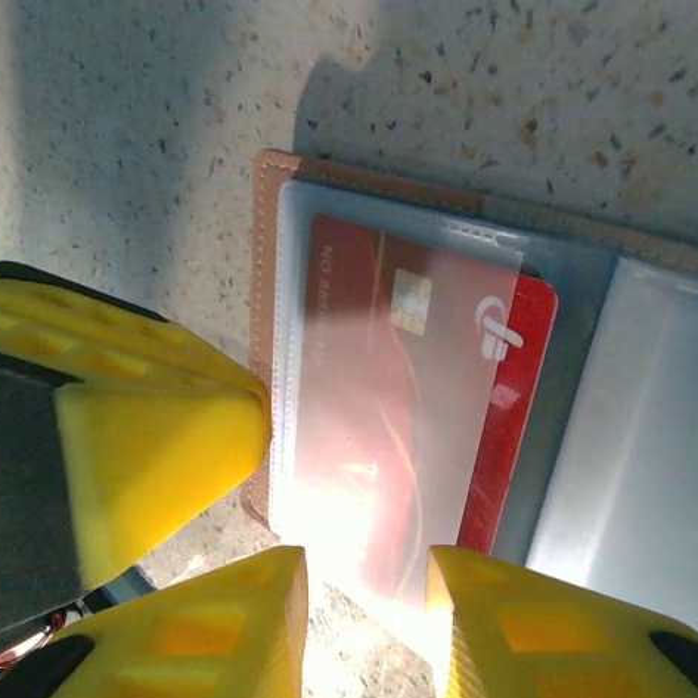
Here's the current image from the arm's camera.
[request] The red credit card at (385, 384) — how far ahead of the fingertips along the approach axis? Round it.
[reply] 3 cm more.
[request] how far to strafe and how far to raise or lower to aim at the red credit card at (385, 384)
Round it.
[reply] The offset is 0 cm to the right and 2 cm up.
